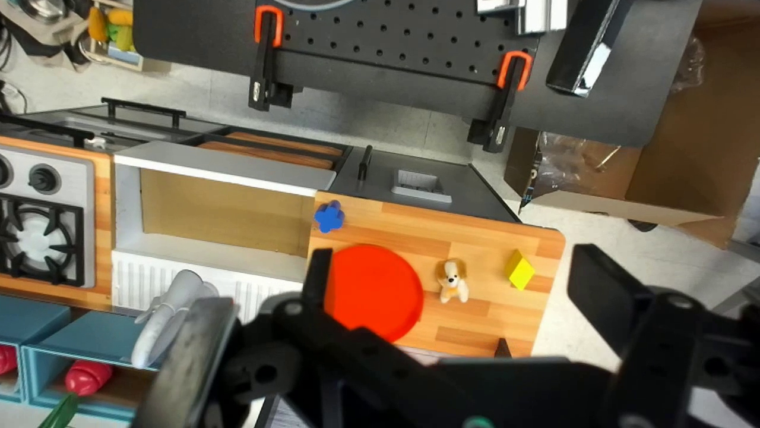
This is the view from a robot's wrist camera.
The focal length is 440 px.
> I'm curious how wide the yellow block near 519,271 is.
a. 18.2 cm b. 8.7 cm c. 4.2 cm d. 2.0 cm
c
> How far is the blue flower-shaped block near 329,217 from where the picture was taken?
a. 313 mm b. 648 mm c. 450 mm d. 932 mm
b
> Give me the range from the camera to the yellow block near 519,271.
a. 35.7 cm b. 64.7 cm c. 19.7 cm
b
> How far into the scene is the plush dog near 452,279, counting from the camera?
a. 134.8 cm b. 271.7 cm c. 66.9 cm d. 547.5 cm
c
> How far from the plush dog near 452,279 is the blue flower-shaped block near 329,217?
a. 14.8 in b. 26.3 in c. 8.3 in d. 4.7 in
c
